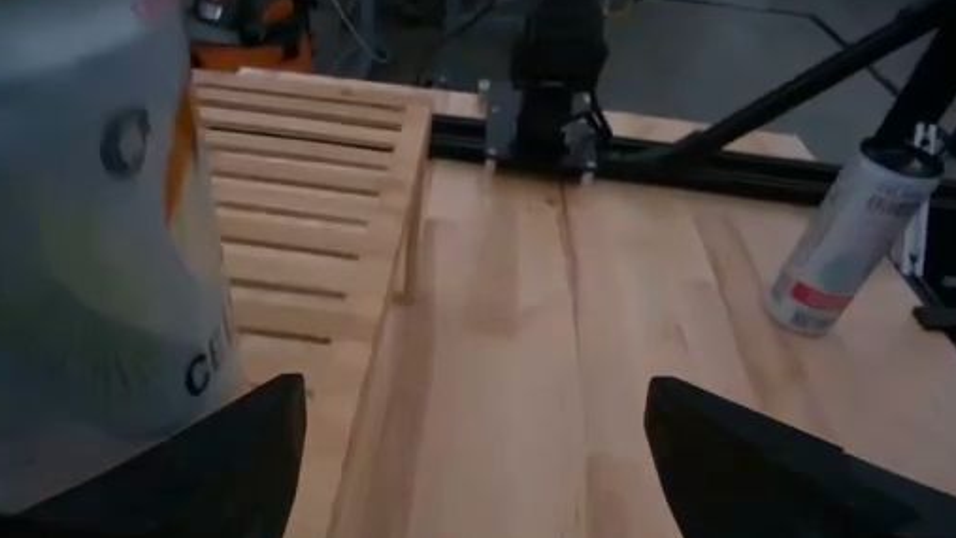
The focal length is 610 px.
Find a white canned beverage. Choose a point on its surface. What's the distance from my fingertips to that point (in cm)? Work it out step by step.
Where the fingertips would meet: pixel (492, 410), depth: about 11.0 cm
White canned beverage: pixel (887, 184), depth: about 41.9 cm
Ahead = object depth - fingertip depth = 41.9 - 11.0 = 30.9 cm
Right of the fingertips: about 30.3 cm
Down from the fingertips: about -10.2 cm
Total distance = sqrt(ahead^2 + right^2 + down^2) = sqrt(30.9^2 + 30.3^2 + (-10.2)^2) = 44.5 cm
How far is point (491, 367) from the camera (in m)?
0.459
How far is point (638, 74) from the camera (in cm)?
326.0
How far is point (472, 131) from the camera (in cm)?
71.1
